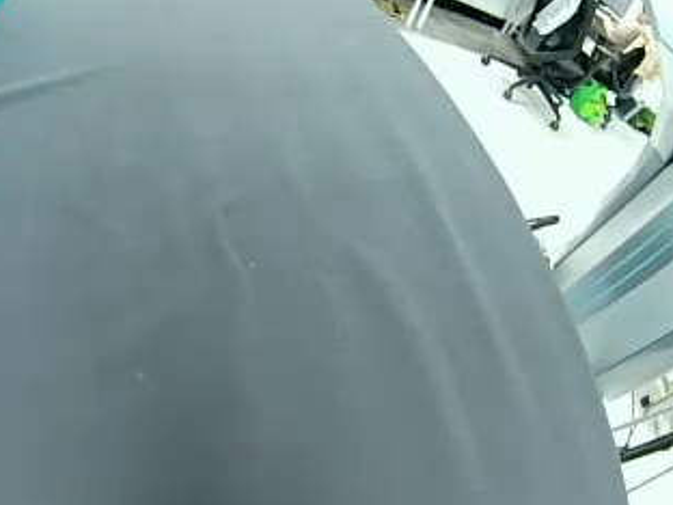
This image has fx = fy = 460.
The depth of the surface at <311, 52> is 58.5cm.
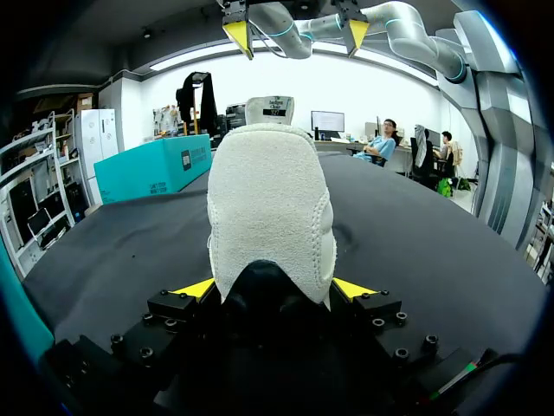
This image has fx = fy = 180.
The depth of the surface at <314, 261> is 7.7cm.
